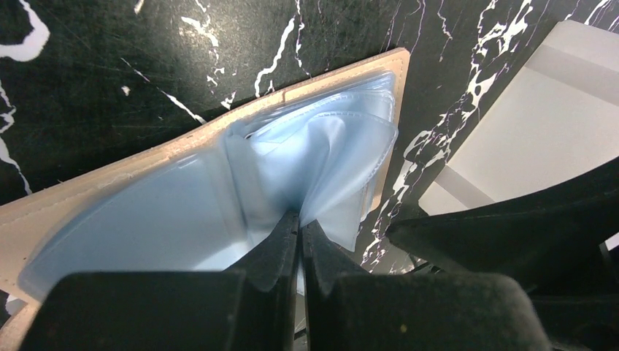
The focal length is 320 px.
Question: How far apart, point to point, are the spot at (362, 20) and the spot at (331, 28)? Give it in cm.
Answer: Somewhere around 1.3 cm.

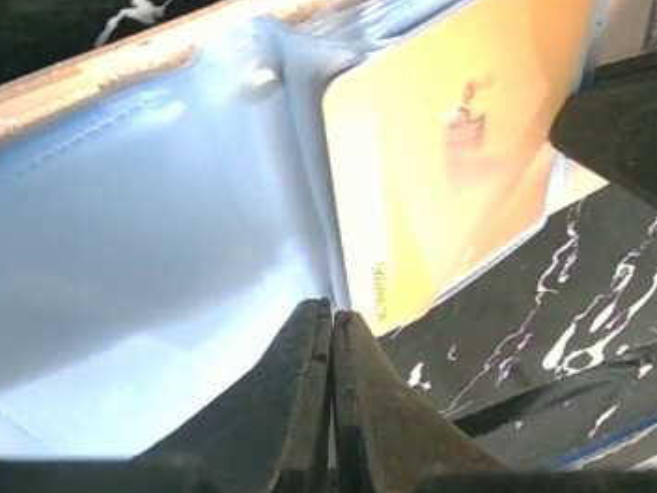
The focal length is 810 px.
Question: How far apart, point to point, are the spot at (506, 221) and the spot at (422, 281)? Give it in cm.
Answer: Somewhere around 2.4 cm.

